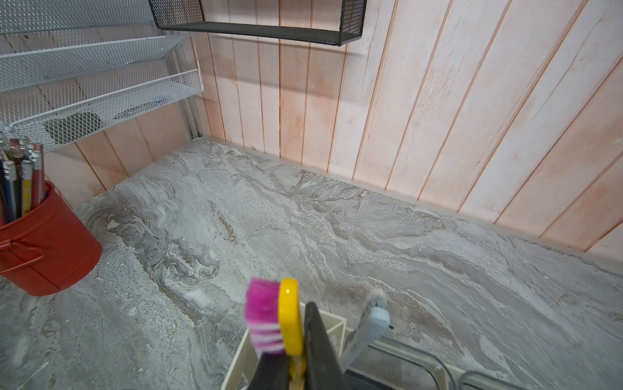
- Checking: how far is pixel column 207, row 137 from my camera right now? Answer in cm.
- Close to 64.8 centimeters.
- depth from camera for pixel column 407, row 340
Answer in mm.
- Roughly 269 millimeters from the viewpoint.
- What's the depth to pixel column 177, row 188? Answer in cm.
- Roughly 47.2 centimeters.
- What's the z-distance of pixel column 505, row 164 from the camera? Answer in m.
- 0.375 meters from the camera.
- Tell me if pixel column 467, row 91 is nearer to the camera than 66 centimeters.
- yes
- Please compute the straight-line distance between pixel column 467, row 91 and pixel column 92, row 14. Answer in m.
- approx 0.624 meters
